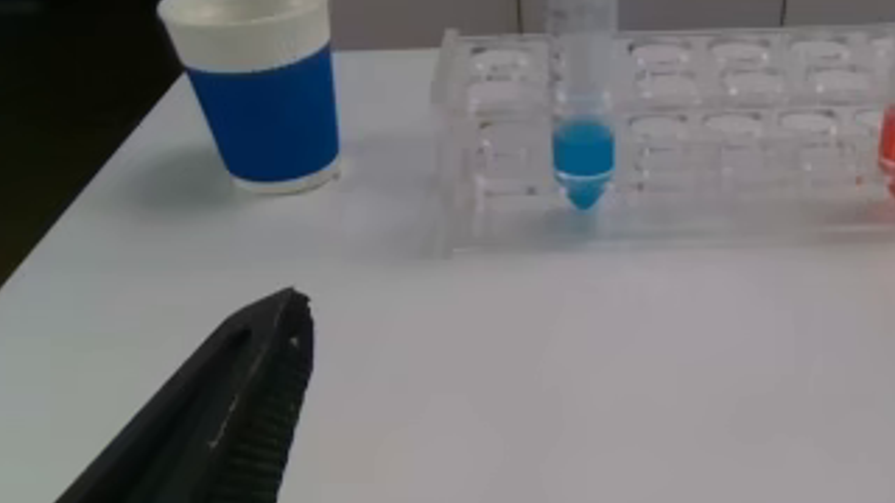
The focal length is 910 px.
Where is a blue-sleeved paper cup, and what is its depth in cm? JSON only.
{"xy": [272, 127], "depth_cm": 43.6}
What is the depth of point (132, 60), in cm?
261.3
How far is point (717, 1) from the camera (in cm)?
134.2
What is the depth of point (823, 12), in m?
1.304
